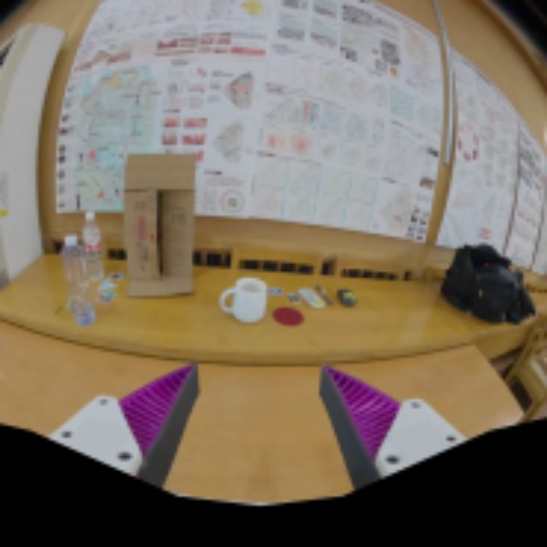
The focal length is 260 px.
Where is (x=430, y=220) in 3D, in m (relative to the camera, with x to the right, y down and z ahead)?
(0.743, -0.247, 1.039)

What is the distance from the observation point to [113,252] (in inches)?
36.13

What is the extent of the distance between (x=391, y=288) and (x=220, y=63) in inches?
43.85

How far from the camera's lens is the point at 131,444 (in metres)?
0.064

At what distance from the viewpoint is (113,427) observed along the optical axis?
0.071 meters

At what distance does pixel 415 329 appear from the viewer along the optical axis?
2.486 ft

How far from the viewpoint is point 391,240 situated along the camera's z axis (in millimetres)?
1072

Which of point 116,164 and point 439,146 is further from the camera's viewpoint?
point 439,146

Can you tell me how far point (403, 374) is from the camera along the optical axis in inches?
24.68

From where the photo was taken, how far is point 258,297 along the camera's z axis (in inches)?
25.51

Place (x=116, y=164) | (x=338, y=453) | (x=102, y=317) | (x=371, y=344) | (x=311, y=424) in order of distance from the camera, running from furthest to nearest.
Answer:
(x=116, y=164), (x=371, y=344), (x=102, y=317), (x=311, y=424), (x=338, y=453)

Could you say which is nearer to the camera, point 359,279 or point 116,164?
point 116,164

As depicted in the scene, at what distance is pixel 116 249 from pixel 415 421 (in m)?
1.098

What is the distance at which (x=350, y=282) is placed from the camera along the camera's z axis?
1021 mm

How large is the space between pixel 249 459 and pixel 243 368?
9.58 inches

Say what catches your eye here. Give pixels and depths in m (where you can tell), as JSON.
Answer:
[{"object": "black bag", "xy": [486, 285]}, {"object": "clear plastic water bottle", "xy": [84, 276]}, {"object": "brown cardboard box", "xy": [161, 223], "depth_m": 0.750}, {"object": "white mug", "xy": [246, 300], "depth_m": 0.648}, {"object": "wall", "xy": [285, 75], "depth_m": 0.719}]

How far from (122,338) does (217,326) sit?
0.245 meters

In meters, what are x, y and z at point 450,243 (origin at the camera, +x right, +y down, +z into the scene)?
(0.935, -0.151, 1.115)
